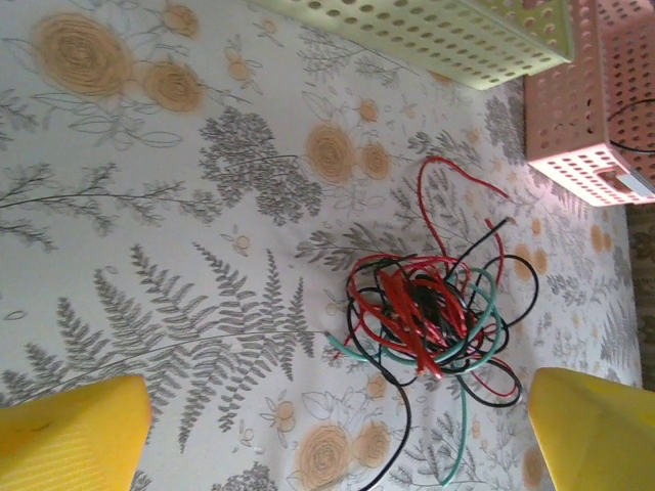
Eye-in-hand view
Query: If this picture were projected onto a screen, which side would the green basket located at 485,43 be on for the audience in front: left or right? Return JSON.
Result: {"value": "right"}
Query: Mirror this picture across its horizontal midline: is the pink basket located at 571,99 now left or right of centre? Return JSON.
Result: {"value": "right"}
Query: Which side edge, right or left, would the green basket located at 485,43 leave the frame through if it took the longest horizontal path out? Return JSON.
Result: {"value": "left"}
